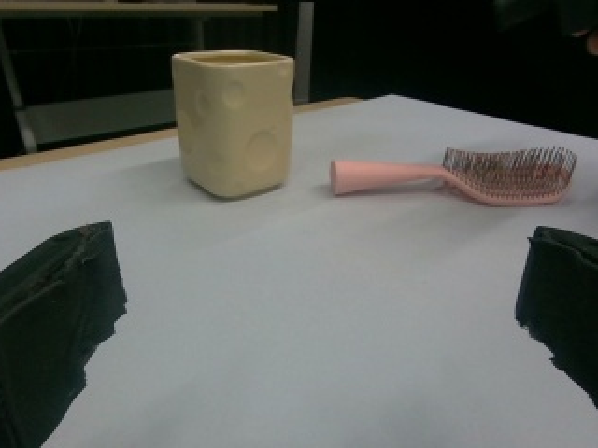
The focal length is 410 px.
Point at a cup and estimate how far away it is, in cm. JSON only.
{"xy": [234, 120], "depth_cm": 30.8}
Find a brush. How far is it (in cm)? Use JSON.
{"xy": [462, 174], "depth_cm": 36.2}
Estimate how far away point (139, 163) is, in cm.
41.4
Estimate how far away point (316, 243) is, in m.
0.288
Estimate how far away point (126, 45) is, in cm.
168.1
